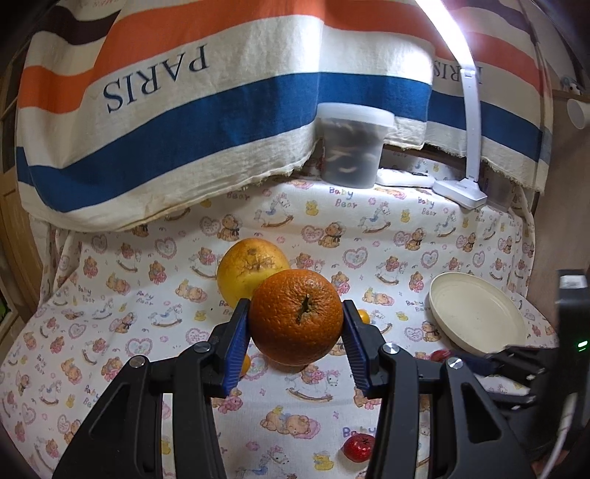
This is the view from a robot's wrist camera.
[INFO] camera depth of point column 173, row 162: 0.20 m.
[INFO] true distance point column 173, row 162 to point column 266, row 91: 0.12 m.
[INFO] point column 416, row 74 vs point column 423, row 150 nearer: Point column 416, row 74.
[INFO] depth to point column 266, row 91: 0.19 m.
